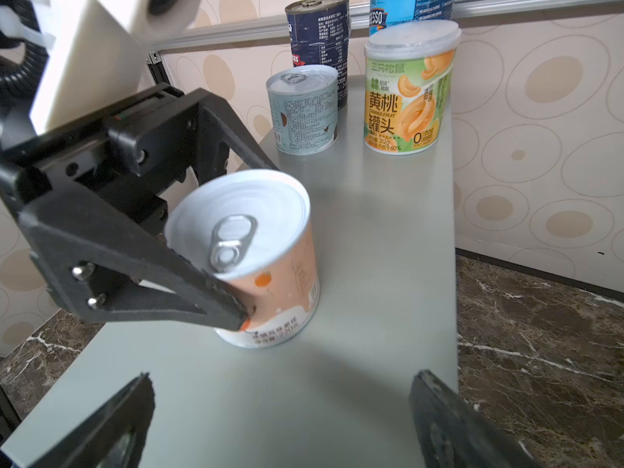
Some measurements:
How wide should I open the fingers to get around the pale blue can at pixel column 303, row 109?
6.8 cm

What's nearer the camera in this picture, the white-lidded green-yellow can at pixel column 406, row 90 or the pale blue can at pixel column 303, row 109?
the white-lidded green-yellow can

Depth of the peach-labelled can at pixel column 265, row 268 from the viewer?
11.2 cm

